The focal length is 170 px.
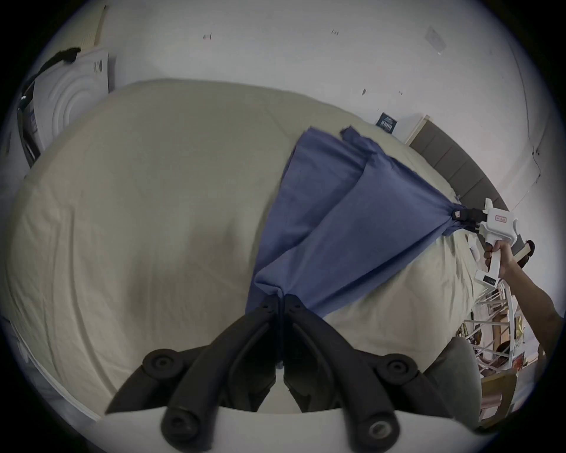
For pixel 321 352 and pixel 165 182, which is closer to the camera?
pixel 321 352

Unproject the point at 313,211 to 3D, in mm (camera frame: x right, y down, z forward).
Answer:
(36, -19, 198)

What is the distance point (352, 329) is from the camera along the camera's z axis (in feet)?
0.441

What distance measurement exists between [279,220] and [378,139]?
696 millimetres

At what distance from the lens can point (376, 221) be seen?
217 mm

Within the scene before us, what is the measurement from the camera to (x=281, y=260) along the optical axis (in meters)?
0.142

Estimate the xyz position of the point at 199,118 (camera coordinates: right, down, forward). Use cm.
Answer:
(-17.5, -22.7, 27.2)

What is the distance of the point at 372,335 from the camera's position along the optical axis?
13.3 cm

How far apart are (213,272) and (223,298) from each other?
24 mm

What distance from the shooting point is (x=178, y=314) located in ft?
0.343

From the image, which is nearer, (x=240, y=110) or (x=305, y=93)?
(x=240, y=110)

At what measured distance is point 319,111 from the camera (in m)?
0.550

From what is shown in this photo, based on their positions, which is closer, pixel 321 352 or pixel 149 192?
pixel 321 352

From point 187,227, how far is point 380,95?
133.0 centimetres

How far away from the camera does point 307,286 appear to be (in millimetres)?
139

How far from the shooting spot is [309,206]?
202 millimetres

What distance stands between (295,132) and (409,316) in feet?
1.305

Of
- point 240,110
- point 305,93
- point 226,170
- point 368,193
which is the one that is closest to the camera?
point 226,170

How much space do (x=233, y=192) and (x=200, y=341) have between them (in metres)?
0.157

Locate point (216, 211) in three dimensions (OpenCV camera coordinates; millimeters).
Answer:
(-71, -17, 168)

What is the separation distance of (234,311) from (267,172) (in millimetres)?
179

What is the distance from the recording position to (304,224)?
182 mm

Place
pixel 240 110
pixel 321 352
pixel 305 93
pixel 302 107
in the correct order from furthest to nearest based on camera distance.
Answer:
1. pixel 305 93
2. pixel 302 107
3. pixel 240 110
4. pixel 321 352
